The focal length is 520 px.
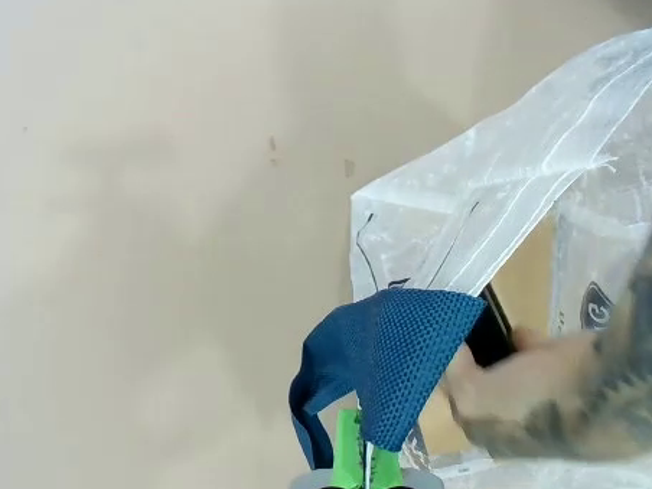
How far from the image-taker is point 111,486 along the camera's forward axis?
1.201 feet

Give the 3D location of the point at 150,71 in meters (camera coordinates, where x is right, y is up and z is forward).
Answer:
(-0.136, 0.134, 0.375)

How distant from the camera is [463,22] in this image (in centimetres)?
41.6

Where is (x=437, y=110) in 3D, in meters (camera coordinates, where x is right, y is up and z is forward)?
(0.090, 0.111, 0.414)

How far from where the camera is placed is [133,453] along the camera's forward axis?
14.57 inches

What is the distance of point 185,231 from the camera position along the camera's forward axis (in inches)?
14.97

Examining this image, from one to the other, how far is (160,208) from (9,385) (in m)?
0.188

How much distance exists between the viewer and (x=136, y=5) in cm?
37.3

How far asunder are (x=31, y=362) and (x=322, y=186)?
266 mm

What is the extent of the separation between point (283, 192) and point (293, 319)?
96 mm

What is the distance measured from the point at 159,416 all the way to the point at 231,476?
75 mm

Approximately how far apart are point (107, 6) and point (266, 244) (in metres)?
0.235

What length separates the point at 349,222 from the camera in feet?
1.312

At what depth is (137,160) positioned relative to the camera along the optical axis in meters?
0.374

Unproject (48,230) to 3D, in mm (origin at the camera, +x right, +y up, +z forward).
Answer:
(-212, 15, 361)

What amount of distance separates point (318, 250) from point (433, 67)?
18.0 cm

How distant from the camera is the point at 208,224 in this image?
38.3cm

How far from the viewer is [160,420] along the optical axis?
0.375 meters
